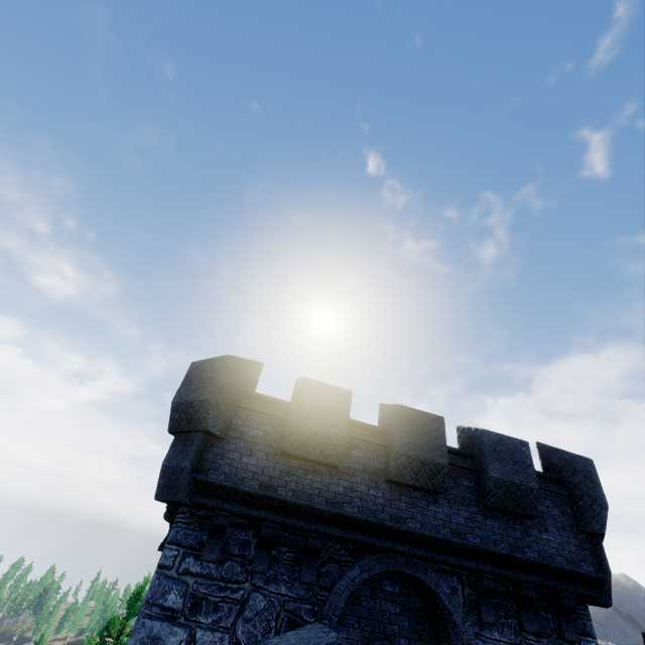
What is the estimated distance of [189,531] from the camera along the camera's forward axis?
21.3ft

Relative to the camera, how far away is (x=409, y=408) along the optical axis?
27.2 feet

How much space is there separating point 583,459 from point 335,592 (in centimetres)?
756

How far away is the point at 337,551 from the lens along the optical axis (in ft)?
22.8

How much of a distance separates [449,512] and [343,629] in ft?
11.2

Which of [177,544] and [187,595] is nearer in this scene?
[187,595]

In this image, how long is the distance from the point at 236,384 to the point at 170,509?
3.12 metres

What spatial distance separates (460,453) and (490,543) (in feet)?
6.54

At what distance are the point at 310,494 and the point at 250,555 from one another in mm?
1629

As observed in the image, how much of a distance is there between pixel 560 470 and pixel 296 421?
7674 millimetres

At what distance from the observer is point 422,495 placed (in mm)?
7633

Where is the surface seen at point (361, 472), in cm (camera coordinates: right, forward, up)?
(91, 757, -351)

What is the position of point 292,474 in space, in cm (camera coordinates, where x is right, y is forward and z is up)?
(-66, 716, -337)

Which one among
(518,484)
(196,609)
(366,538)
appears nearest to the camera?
(196,609)

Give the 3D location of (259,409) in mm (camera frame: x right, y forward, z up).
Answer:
(-1504, 7699, -2081)

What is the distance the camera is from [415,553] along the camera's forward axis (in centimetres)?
695

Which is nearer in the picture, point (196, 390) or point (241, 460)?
point (241, 460)

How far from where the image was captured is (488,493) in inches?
305

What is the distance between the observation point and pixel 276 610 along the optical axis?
615 centimetres

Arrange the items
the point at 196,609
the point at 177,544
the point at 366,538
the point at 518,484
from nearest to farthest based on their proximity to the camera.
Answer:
the point at 196,609 → the point at 177,544 → the point at 366,538 → the point at 518,484

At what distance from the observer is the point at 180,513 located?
677 centimetres

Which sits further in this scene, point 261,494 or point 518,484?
point 518,484

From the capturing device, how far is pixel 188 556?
6.26m
